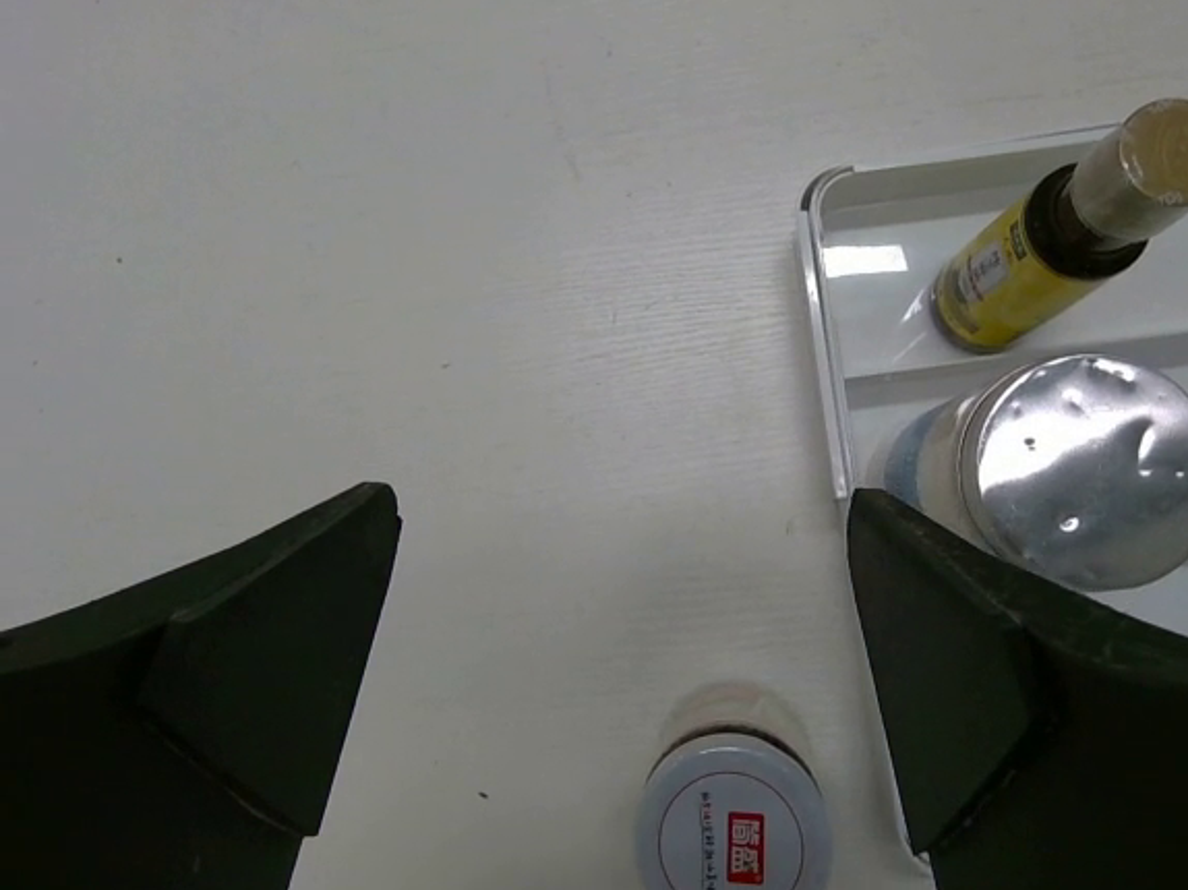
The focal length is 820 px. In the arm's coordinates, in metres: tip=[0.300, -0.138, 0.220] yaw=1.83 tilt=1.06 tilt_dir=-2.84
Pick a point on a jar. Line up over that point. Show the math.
Jar: at (733, 814)
Going straight down, the gripper lands at: (670, 536)
Error right in the picture ≈ 0.024 m
Error up in the picture ≈ -0.087 m
Picture right, in the arm's axes = (cos(yaw), sin(yaw)) = (cos(1.83), sin(1.83)) = (-0.256, 0.967)
Picture up, in the arm's axes = (-sin(yaw), cos(yaw)) = (-0.967, -0.256)
Move = error right * picture right + error up * picture up = 0.024 * (-0.256, 0.967) + (-0.087) * (-0.967, -0.256) = (0.078, 0.045) m
New position = tip + move = (0.300, -0.138) + (0.078, 0.045) = (0.378, -0.093) m
Length of the move = sqrt(0.078^2 + 0.045^2) = 0.090 m
Lined up to begin with (within 0.02 m)? 0.090 >= 0.02, so no
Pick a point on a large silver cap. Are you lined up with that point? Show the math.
Large silver cap: at (1087, 452)
Going straight down, the gripper lands at: (670, 536)
Error right in the picture ≈ 0.105 m
Error up in the picture ≈ 0.015 m
Picture right, in the arm's axes = (cos(yaw), sin(yaw)) = (cos(1.83), sin(1.83)) = (-0.256, 0.967)
Picture up, in the arm's axes = (-sin(yaw), cos(yaw)) = (-0.967, -0.256)
Move = error right * picture right + error up * picture up = 0.105 * (-0.256, 0.967) + 0.015 * (-0.967, -0.256) = (-0.041, 0.098) m
New position = tip + move = (0.300, -0.138) + (-0.041, 0.098) = (0.259, -0.040) m
Length of the move = sqrt((-0.041)^2 + 0.098^2) = 0.106 m
Lined up (within 0.02 m)? 0.106 >= 0.02, so no
